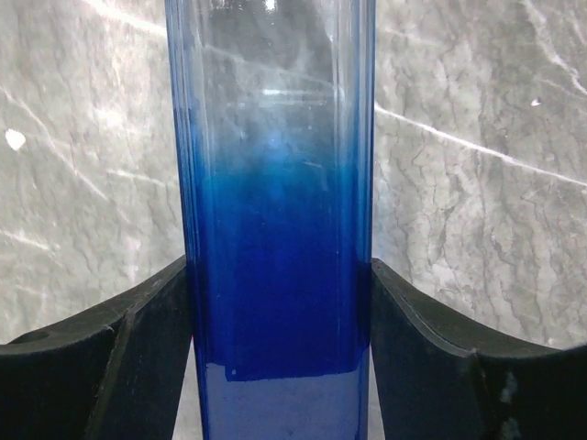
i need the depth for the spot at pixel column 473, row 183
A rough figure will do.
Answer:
21 centimetres, roughly.
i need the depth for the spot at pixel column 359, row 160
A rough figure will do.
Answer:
12 centimetres, roughly.
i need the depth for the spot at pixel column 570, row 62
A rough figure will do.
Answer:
21 centimetres, roughly.
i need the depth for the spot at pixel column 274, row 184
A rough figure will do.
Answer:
12 centimetres, roughly.
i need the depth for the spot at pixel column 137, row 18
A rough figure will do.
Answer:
20 centimetres, roughly.
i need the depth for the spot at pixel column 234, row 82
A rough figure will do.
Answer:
12 centimetres, roughly.
